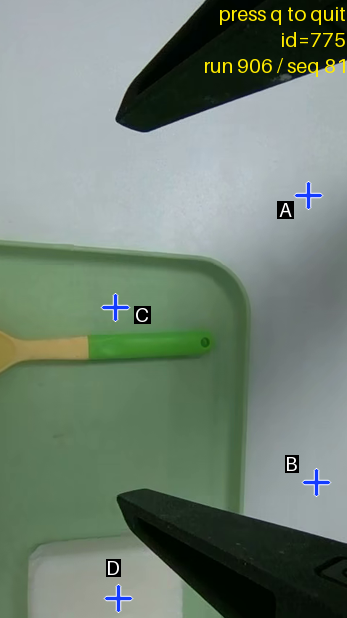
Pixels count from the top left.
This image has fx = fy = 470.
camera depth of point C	28.8 cm.
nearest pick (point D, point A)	Point D.
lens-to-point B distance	31.2 cm.
